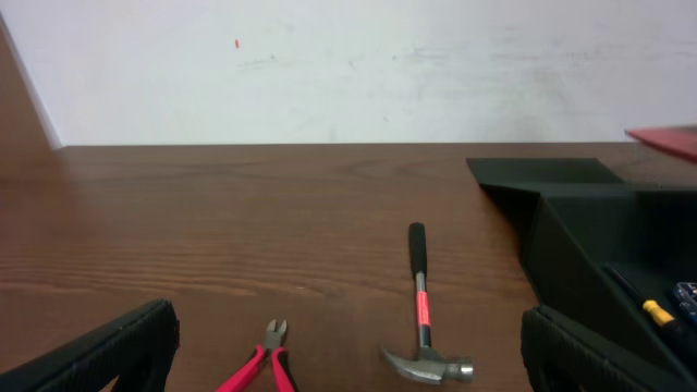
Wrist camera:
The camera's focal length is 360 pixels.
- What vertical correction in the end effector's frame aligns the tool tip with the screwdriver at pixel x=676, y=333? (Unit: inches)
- 5.3 in down
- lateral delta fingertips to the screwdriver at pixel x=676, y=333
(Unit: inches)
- 9.5 in to the right
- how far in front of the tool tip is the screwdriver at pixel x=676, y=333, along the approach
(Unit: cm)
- 11.9 cm
